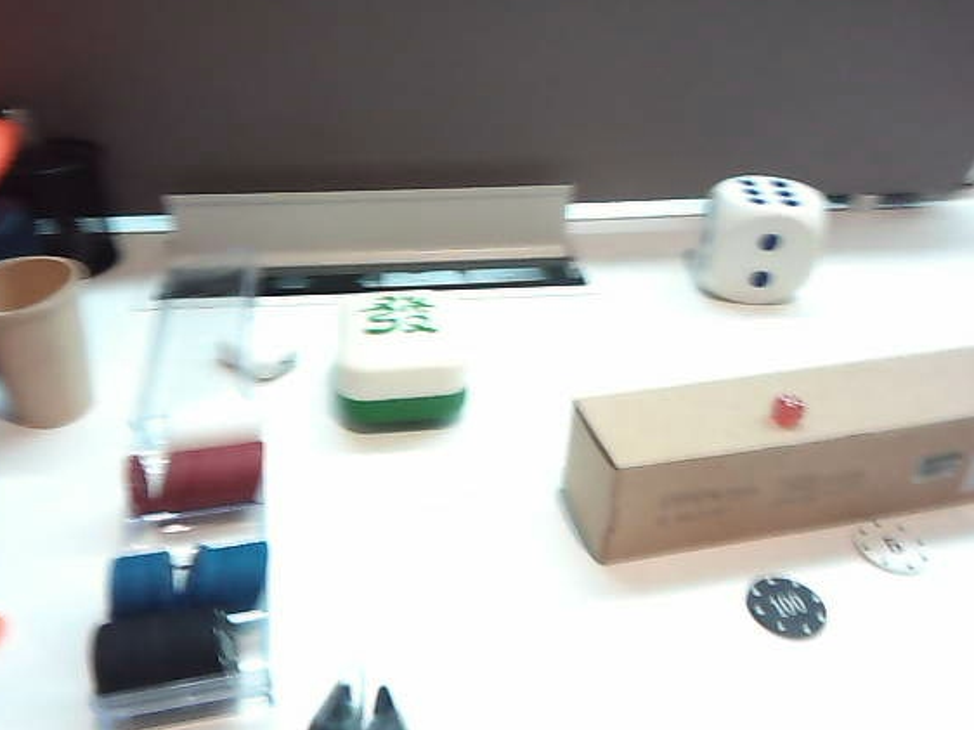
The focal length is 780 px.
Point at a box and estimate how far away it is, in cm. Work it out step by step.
Location: (676, 469)
Edge pixels: (763, 374), (783, 531)
Size in pixels = sqrt((783 - 763)**2 + (531 - 374)**2) = 158 px
Actual size ~ 8.8 cm
Distance = focal length * actual size / size in pixels = 780 * 8.8 / 158 = 43.4 cm
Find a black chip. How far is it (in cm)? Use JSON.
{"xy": [785, 607], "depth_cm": 39.9}
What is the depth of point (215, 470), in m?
0.436
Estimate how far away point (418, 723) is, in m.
0.348
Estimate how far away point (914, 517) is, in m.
0.454
